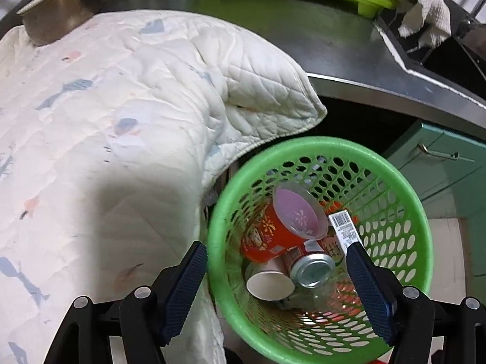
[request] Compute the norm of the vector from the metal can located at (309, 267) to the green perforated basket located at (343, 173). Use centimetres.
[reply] 13.8 centimetres.
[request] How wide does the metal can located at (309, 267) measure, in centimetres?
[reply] 6.0 centimetres.
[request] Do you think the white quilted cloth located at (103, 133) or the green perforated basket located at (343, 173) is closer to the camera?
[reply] The white quilted cloth.
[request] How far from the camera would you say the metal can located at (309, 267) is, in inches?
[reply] 11.6 inches.
